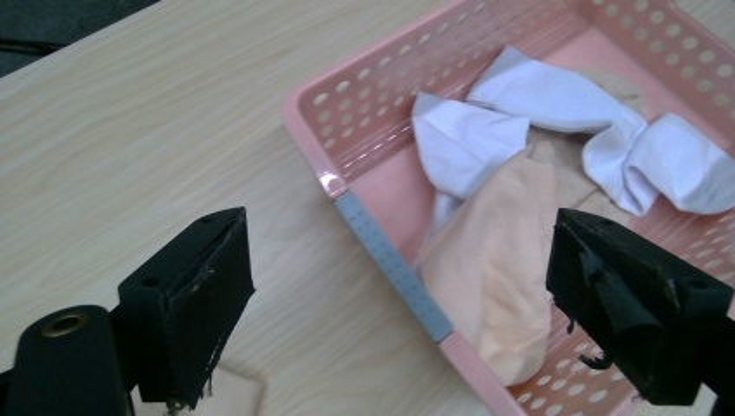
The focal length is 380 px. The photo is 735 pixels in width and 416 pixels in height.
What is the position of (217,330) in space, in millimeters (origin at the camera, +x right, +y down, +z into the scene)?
(-31, 26, 79)

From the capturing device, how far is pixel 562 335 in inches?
9.23

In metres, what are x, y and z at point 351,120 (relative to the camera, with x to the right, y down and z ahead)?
(-0.010, -0.058, 0.249)

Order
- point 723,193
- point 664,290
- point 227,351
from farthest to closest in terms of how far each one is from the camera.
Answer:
point 723,193 → point 227,351 → point 664,290

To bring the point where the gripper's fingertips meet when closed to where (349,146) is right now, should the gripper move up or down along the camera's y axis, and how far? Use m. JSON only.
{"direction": "up", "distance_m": 0.051}

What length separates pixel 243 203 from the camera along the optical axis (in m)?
0.265

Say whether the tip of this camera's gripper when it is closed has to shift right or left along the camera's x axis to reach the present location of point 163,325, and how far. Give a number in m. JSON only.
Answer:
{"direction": "left", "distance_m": 0.045}

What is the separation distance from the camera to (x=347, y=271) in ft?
0.820

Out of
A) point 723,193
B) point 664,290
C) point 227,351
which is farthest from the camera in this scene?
point 723,193

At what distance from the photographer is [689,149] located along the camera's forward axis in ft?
0.882

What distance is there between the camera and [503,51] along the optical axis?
0.978ft

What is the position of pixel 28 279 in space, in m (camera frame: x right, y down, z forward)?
(-0.222, 0.048, 0.245)

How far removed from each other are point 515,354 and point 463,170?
11.2cm

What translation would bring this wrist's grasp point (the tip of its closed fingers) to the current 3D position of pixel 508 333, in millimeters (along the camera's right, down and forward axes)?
(70, 65, 99)

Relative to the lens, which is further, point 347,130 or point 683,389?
point 347,130

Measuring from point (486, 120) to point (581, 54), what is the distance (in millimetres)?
127

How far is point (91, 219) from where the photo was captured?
0.259 metres

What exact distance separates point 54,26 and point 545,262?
4.734 feet

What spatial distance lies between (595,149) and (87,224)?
0.348 metres

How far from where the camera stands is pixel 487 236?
0.217 metres

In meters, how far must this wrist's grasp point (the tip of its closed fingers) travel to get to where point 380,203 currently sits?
0.152

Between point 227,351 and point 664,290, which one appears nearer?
point 664,290

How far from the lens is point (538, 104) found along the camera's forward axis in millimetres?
268

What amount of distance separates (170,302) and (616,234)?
0.289 ft

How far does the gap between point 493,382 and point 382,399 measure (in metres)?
0.094

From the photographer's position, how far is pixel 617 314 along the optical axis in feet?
0.233

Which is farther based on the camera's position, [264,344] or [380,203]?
[380,203]
